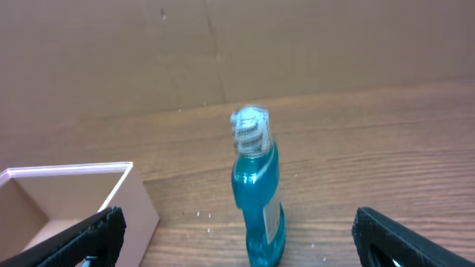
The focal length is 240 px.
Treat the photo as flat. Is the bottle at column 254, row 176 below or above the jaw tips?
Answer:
above
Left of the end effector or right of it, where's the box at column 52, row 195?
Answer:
left
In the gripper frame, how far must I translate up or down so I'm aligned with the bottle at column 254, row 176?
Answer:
down: 1.6in
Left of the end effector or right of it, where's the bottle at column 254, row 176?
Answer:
right
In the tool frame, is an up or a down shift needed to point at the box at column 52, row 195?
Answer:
down
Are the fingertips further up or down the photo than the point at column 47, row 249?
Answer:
up
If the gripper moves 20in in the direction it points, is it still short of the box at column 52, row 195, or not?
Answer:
no
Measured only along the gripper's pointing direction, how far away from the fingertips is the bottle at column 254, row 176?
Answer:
3.5in
